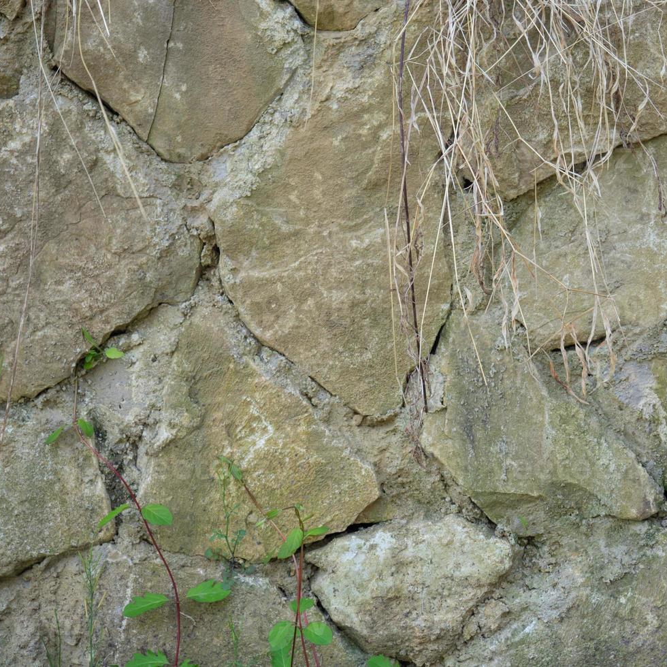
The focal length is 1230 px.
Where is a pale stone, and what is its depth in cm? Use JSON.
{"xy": [333, 229], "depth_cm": 117.9}
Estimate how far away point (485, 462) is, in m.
1.20
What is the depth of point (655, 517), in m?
1.19
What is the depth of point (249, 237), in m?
1.18
